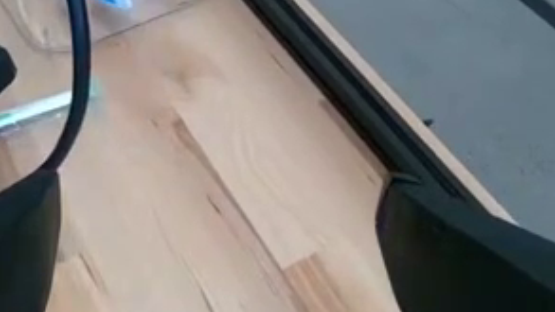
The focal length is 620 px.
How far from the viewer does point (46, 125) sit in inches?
14.29

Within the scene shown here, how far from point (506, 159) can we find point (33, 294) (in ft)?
5.08

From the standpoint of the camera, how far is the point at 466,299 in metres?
0.09

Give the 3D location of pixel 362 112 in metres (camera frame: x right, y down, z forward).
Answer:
(0.052, -0.029, 0.407)

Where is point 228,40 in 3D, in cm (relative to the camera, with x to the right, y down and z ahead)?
(-3.6, -8.2, 43.4)

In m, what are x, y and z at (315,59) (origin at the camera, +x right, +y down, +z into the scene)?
(0.024, -0.066, 0.424)

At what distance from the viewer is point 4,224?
0.255ft

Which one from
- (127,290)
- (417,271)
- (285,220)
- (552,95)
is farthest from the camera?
(552,95)

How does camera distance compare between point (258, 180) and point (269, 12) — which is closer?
point (258, 180)

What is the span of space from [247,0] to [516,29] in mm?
1523

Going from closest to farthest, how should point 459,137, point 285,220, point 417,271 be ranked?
point 417,271, point 285,220, point 459,137

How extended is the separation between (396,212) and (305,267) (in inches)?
9.94

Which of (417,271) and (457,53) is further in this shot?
(457,53)

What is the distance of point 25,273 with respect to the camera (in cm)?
8.4

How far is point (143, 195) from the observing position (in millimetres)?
353

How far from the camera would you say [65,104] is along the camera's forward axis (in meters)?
0.37

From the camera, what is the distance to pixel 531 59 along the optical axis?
1.75 metres

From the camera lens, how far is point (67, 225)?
1.091 ft

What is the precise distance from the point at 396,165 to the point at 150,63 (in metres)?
0.17

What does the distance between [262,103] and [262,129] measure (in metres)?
0.02

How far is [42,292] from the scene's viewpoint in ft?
0.30

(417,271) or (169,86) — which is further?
(169,86)
